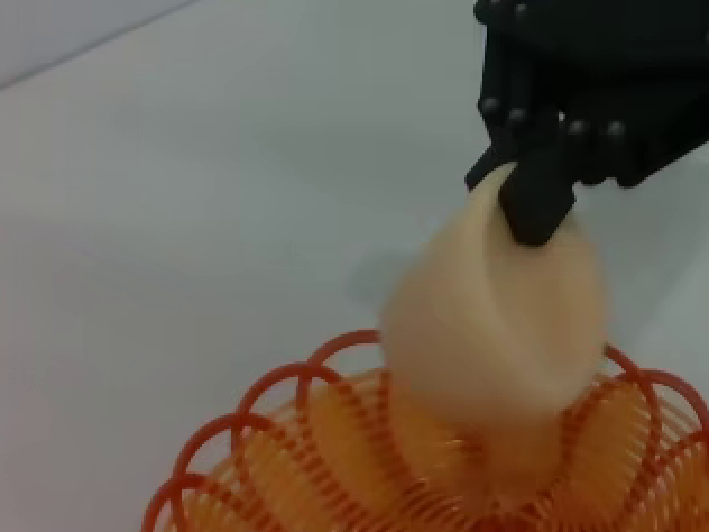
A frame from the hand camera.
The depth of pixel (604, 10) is 40.2 centimetres.
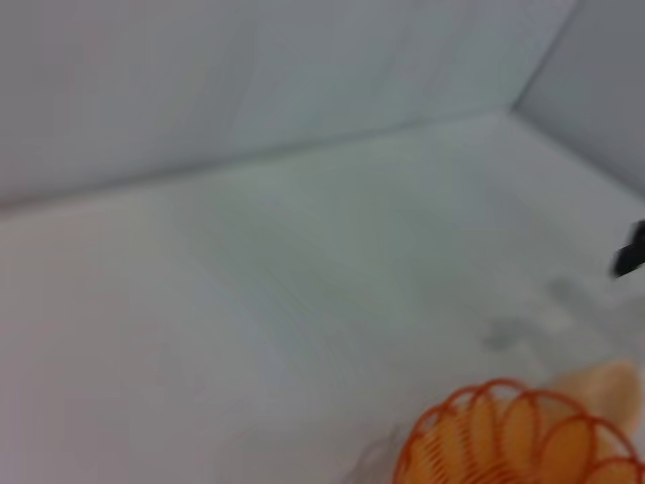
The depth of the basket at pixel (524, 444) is 34.9 centimetres.
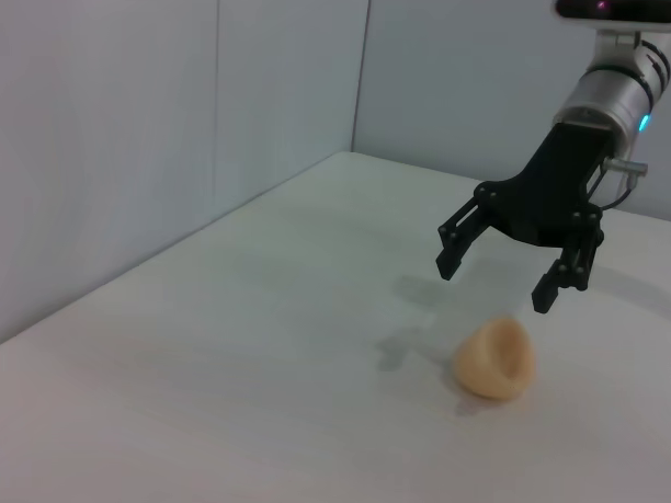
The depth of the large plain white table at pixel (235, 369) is 48.3 centimetres.
